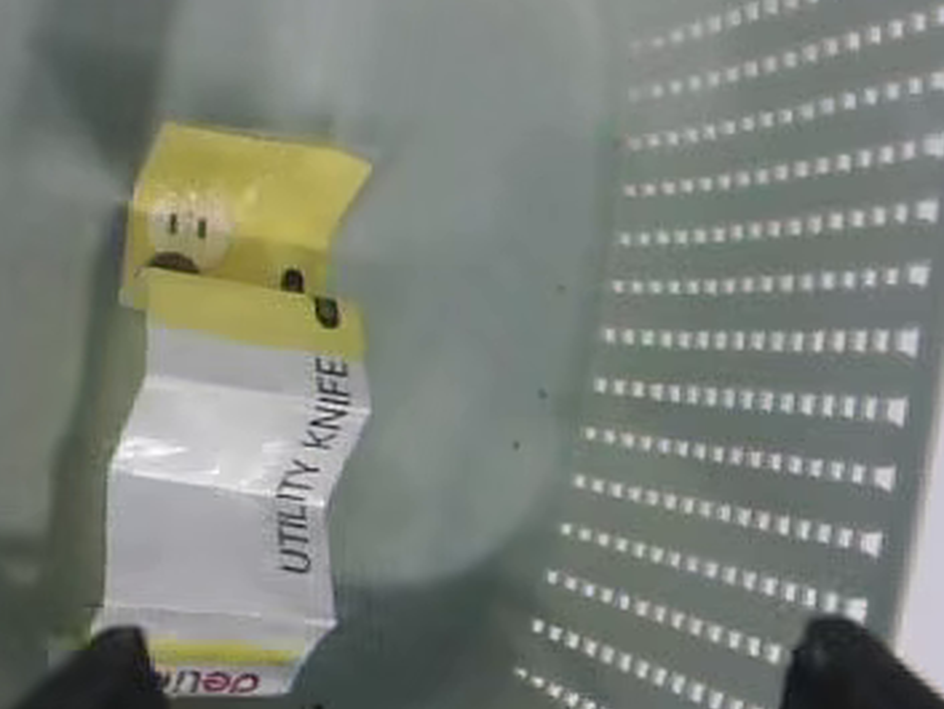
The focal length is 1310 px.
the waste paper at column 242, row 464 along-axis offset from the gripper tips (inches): 4
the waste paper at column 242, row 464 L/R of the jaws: left
